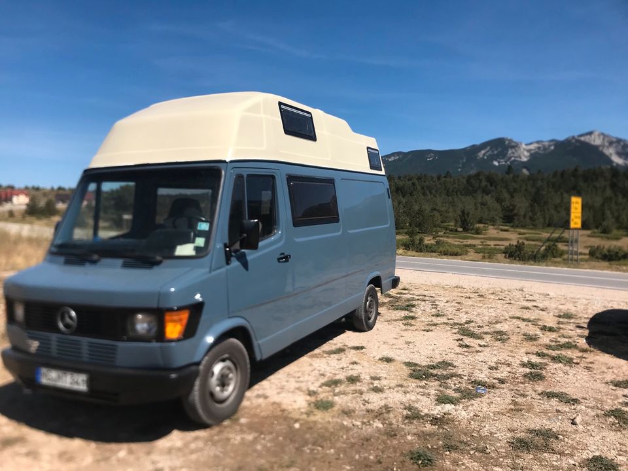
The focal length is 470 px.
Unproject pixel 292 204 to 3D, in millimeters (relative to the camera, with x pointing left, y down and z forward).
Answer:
(249, -363, 5484)

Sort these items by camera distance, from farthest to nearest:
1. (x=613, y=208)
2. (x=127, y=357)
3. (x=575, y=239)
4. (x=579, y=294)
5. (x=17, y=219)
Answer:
(x=613, y=208), (x=17, y=219), (x=575, y=239), (x=579, y=294), (x=127, y=357)

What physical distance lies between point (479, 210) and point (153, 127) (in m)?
59.6

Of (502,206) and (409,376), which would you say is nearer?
(409,376)

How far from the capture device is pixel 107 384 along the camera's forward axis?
3598mm

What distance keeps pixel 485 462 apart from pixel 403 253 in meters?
24.4

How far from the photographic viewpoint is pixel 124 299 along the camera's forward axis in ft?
11.8

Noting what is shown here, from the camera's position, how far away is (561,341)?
7684 mm

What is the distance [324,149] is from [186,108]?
2.14 meters

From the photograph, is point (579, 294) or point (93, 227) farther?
point (579, 294)

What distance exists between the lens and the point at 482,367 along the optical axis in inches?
245

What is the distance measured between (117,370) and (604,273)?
20.2 metres

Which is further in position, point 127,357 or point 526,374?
point 526,374

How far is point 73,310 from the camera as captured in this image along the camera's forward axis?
12.3 feet

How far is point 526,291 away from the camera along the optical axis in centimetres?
1291

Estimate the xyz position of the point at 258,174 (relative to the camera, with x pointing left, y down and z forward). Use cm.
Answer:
(58, -63, 489)

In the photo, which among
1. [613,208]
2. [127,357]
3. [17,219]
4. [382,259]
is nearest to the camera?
[127,357]

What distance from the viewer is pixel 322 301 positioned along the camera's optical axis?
19.9 ft

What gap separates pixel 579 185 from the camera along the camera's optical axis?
243 ft

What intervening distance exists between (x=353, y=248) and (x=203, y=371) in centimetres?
357

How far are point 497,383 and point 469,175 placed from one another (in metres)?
74.1

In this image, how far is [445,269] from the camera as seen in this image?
18750mm

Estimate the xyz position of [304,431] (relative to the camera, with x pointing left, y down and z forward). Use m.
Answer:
(0.09, 1.79, 4.28)
